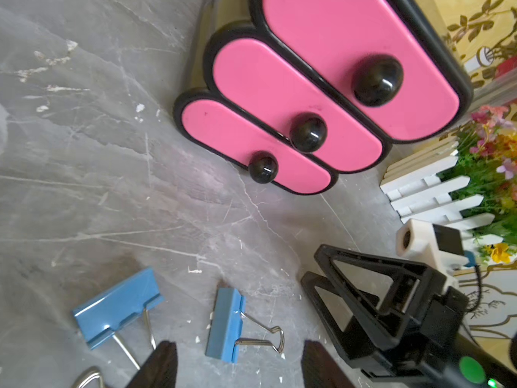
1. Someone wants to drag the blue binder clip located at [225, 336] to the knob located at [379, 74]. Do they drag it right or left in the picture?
right
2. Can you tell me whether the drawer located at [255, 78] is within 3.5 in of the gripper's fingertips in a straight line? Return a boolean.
false
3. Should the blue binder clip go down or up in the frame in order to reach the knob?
up
